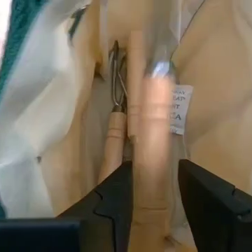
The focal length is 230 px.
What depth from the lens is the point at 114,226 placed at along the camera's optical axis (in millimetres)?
60

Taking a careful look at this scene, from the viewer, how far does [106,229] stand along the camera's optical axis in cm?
5.1

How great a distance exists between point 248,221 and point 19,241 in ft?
0.162

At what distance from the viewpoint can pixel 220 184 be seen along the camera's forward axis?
7.6cm

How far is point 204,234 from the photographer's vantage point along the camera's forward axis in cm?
7.6

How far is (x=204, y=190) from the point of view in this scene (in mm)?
75

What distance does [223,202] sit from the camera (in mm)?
64

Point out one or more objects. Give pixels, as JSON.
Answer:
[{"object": "wooden trowel handle", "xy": [148, 120]}]

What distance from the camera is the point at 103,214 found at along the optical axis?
0.059 m

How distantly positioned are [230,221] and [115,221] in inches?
1.20

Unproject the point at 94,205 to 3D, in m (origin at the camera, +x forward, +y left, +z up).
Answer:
(0.064, 0.009, -0.022)

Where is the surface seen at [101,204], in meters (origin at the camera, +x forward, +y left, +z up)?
(0.064, 0.007, -0.022)

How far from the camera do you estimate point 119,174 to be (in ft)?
0.287
